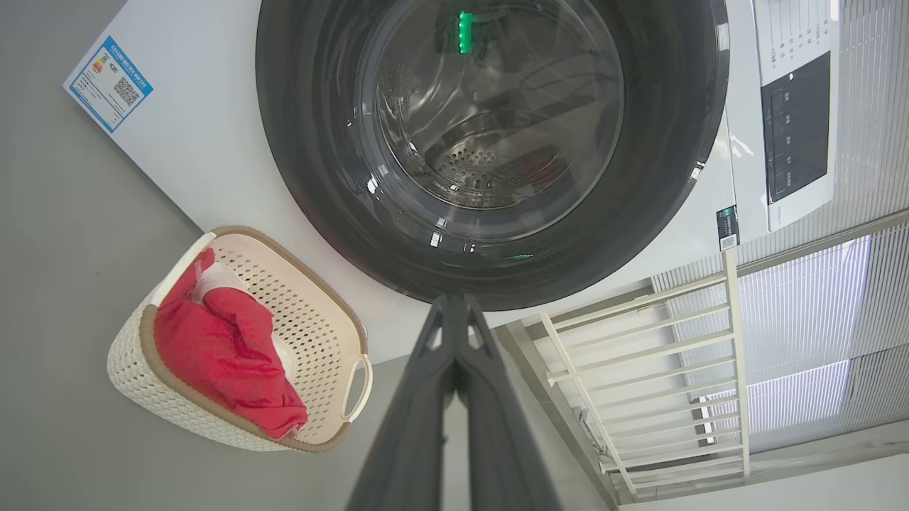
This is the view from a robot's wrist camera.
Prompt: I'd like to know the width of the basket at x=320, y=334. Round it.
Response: roughly 31 centimetres

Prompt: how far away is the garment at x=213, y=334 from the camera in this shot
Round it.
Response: roughly 44 centimetres

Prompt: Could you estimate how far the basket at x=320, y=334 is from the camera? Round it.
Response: roughly 59 centimetres

